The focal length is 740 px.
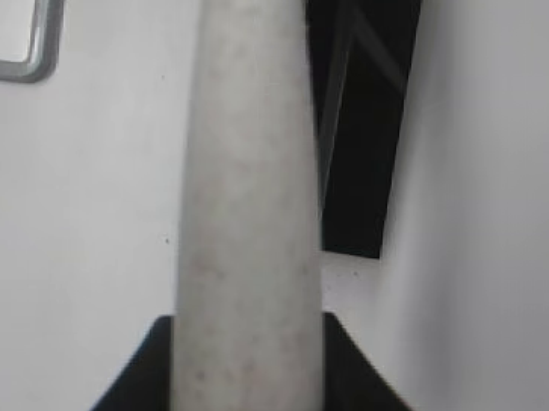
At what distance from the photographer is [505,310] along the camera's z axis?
33.8 centimetres

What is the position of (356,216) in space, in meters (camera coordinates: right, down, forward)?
(0.037, 0.005, 0.338)

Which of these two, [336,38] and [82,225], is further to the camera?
[82,225]

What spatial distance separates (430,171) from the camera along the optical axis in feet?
1.114

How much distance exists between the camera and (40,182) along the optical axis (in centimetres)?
35.2

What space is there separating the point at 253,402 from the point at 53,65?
30.2cm

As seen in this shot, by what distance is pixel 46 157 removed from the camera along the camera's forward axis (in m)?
0.352

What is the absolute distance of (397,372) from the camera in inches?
13.46

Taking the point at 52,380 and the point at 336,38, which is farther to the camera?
the point at 52,380

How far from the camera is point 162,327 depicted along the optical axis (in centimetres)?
11.0

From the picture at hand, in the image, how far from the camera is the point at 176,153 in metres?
0.348

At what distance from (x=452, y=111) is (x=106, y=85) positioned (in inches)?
6.33

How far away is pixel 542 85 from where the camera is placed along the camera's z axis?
336 millimetres

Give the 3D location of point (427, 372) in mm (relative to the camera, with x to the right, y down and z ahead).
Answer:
(70, 76, 341)

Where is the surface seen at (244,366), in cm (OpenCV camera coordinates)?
(-0.3, 1.8, 8.1)

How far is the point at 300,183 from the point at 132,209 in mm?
273

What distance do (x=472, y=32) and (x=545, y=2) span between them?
34mm

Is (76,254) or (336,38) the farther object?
(76,254)

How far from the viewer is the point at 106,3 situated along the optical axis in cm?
34.9

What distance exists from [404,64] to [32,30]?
0.566 feet

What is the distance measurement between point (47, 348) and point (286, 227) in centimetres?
29.8
